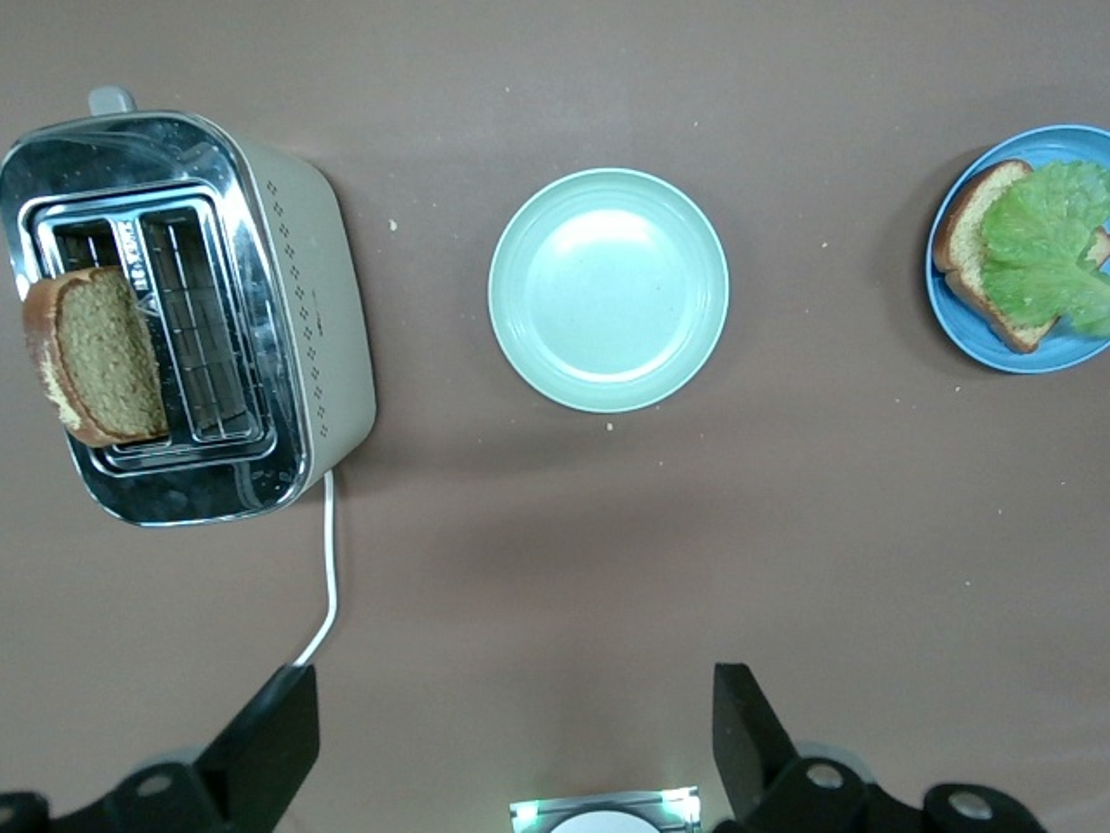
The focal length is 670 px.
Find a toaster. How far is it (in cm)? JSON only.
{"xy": [221, 226], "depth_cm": 39.0}
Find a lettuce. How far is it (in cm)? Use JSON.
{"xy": [1038, 226], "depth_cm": 51.6}
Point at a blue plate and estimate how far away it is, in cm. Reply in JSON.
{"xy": [1062, 143], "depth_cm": 54.2}
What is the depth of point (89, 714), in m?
0.669
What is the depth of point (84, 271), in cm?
39.0
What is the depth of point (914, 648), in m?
0.652
